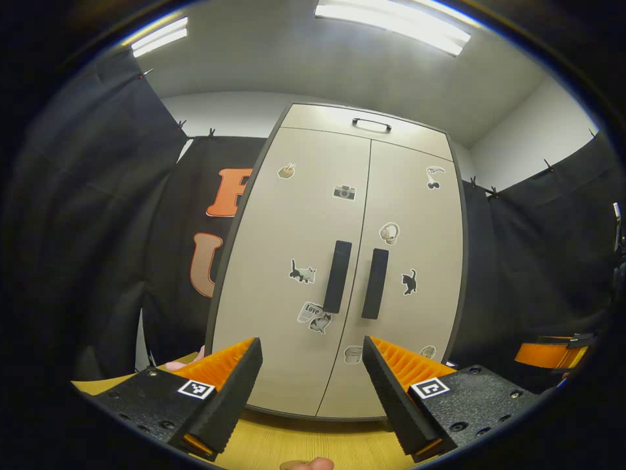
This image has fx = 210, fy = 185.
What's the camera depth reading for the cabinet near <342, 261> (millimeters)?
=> 352
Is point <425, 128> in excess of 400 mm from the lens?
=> Yes
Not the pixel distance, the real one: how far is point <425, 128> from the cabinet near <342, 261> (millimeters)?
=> 535
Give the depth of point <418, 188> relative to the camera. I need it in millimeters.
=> 427
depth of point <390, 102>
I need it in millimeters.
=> 1541
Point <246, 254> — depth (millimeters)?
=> 391
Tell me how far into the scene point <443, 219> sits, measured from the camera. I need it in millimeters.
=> 402
